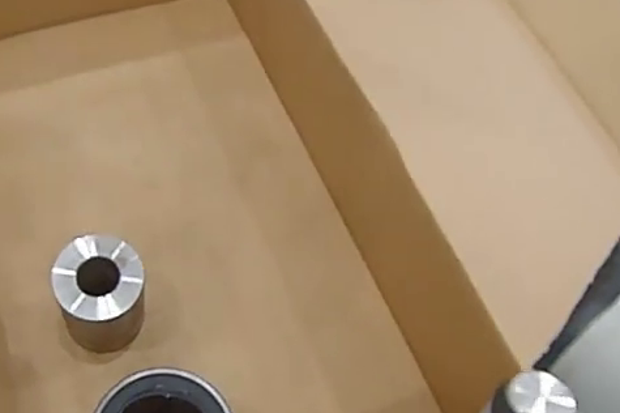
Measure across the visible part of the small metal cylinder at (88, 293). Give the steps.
Actual size ≈ 3.5 cm
Opposite edges: (54, 293), (142, 293)
Size in the image = 142 − 54 = 88 px
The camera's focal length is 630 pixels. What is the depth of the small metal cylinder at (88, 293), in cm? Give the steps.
Depth = focal length × actual size / size in the image = 630 × 3.5 / 88 = 25.1 cm
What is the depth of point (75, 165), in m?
0.333
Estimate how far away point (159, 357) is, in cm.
29.1
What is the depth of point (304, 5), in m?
0.316
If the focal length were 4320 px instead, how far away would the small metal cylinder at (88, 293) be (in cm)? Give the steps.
Depth = focal length × actual size / size in the image = 4320 × 3.5 / 88 = 171.8 cm
